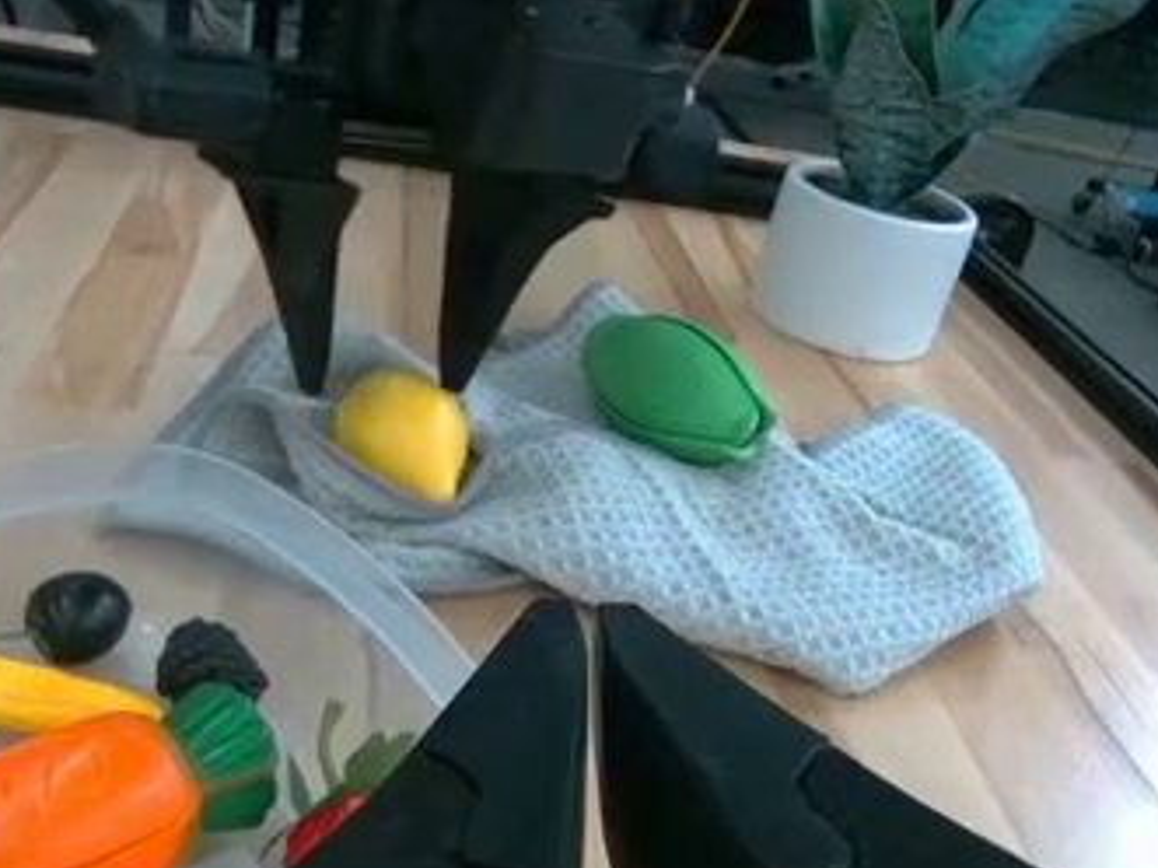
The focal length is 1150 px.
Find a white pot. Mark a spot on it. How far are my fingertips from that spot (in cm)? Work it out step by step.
Where the fingertips would meet: at (615, 648), depth: about 10.9 cm
White pot: at (855, 264), depth: about 55.7 cm
Ahead = object depth - fingertip depth = 55.7 - 10.9 = 44.8 cm
Right of the fingertips: about 16.1 cm
Down from the fingertips: about -11.1 cm
Distance = sqrt(ahead^2 + right^2 + down^2) = sqrt(44.8^2 + 16.1^2 + (-11.1)^2) = 48.9 cm
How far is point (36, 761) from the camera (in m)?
0.21
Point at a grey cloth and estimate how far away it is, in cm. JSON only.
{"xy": [827, 558], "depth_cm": 37.9}
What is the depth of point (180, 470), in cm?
32.5
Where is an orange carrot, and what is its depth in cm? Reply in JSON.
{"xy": [64, 820], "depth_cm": 19.8}
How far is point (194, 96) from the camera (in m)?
0.30
